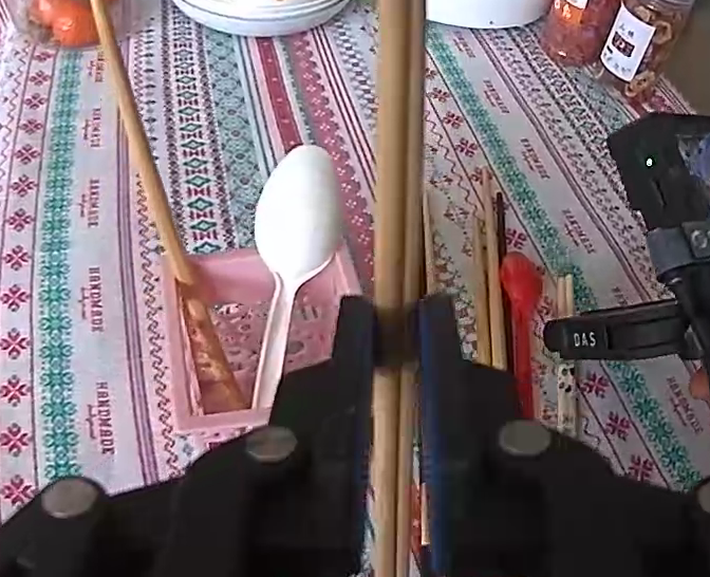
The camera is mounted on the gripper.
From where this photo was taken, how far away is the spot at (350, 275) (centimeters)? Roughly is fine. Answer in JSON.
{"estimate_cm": 26}

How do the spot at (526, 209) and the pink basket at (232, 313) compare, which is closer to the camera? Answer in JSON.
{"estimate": "pink basket at (232, 313)"}

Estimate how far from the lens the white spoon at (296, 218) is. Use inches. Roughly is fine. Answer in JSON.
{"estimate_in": 10}

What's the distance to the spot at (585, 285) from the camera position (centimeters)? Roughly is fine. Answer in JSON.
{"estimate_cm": 39}

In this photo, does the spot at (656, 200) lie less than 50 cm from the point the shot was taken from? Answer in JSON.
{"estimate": true}

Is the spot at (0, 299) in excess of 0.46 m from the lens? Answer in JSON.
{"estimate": false}

